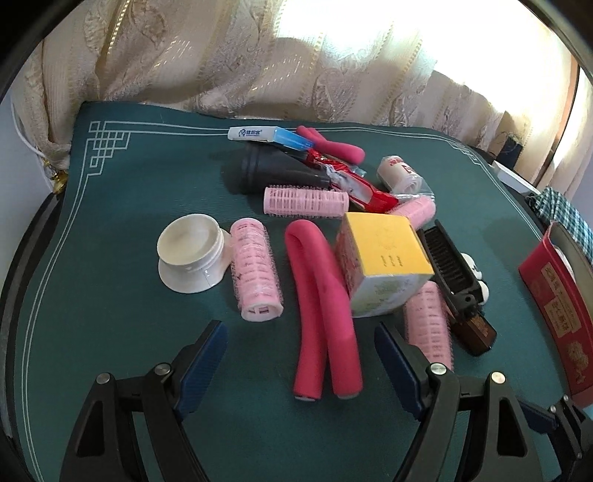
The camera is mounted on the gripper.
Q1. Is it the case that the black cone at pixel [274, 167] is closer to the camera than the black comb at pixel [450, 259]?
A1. No

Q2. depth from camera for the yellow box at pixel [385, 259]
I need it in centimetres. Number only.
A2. 10.9

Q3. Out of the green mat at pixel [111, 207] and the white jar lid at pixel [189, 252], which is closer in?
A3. white jar lid

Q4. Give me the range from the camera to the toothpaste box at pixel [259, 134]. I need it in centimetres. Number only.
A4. 17.6

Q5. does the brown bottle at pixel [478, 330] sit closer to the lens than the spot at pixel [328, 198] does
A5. Yes

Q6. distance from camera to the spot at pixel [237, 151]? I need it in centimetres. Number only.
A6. 26.7

